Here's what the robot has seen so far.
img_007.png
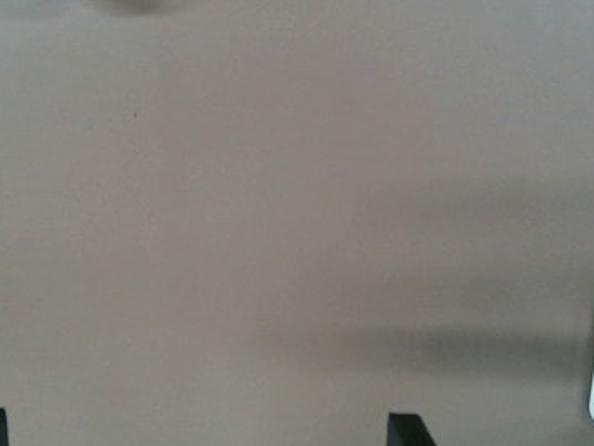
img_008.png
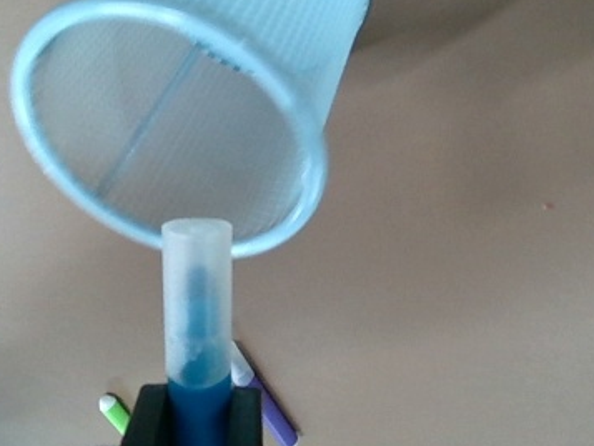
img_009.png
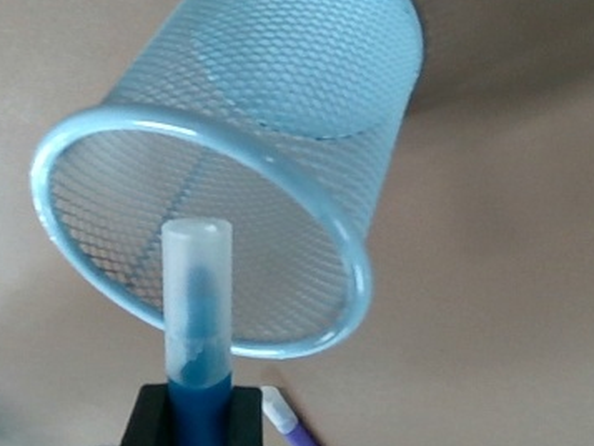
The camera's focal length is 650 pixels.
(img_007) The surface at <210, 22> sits 55.6 cm from the camera.
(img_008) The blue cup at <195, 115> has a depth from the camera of 23.6 cm.
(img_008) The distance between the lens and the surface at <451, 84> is 24.8 cm.
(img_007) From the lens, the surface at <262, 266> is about 62.3 cm away.
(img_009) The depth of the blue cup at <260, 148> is 12.5 cm.
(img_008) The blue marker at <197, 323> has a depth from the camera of 14.3 cm.
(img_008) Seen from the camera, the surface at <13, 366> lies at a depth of 57.5 cm.
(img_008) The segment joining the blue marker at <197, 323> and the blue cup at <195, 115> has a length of 11.3 cm.
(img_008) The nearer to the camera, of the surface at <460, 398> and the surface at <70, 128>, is the surface at <70, 128>.
